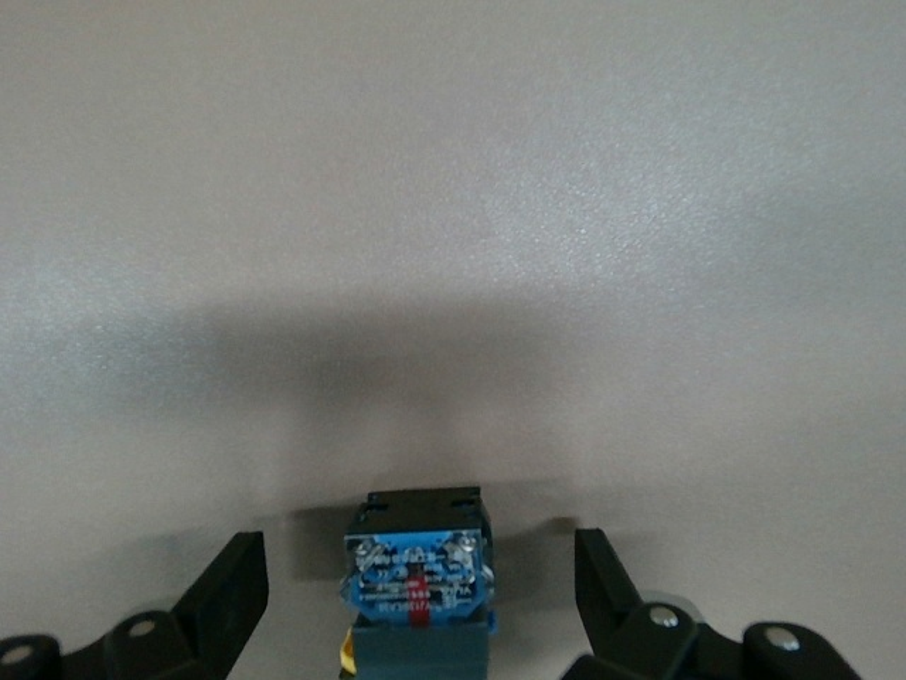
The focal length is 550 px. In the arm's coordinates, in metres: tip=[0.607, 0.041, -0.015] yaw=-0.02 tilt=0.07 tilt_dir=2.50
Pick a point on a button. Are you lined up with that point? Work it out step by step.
Button: at (416, 584)
Spot straight below the gripper: (420, 541)
Gap right in the picture ≈ 0.005 m
Gap up in the picture ≈ 0.008 m, after correcting for the viewing angle (in raw pixels, the point is below the landing spot)
Picture right, in the arm's axes = (cos(yaw), sin(yaw)) = (cos(-0.02), sin(-0.02)) = (1.000, -0.020)
Picture up, in the arm's axes = (-sin(yaw), cos(yaw)) = (0.020, 1.000)
Move = gap right * picture right + gap up * picture up = 0.005 * (1.000, -0.020) + 0.008 * (0.020, 1.000) = (0.005, 0.008) m
Goal = tip + move = (0.607, 0.041) + (0.005, 0.008) = (0.612, 0.049) m
Length of the move = sqrt(0.005^2 + 0.008^2) = 0.009 m
Lined up (within 0.02 m)? 0.009 < 0.02, so yes
